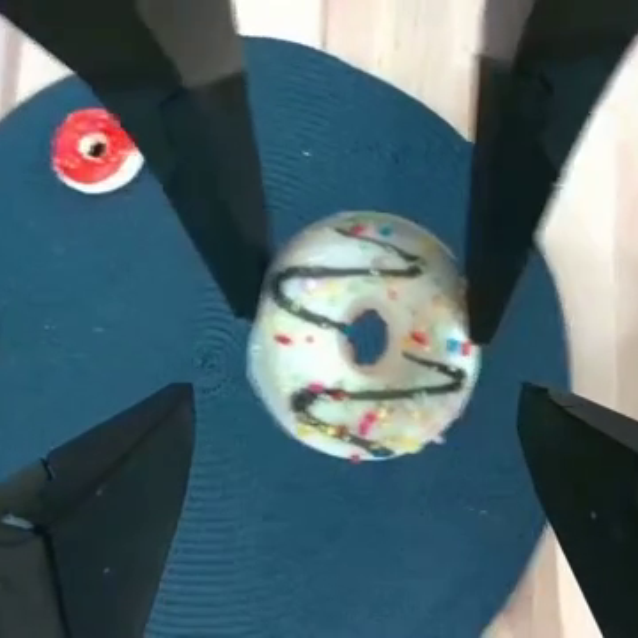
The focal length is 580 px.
To get to the cream donut at (364,263) in this view, which way must the red donut at (96,158) slide, left or right? right
Relative to the photo, should the red donut at (96,158) be pushed down or up so it arrives at the cream donut at (364,263)? down
In this wrist-camera image, is the red donut at (96,158) farther from the camera than the cream donut at (364,263) or closer to it? farther
